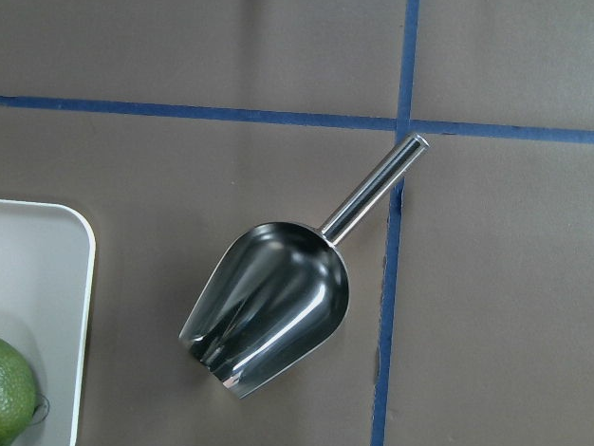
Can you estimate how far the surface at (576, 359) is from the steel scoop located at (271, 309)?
About 24.1 cm
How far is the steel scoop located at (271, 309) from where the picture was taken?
About 33.0 cm
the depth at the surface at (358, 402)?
About 35.2 cm
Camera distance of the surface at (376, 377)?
About 35.2 cm
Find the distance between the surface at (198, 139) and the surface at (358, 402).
About 25.1 cm
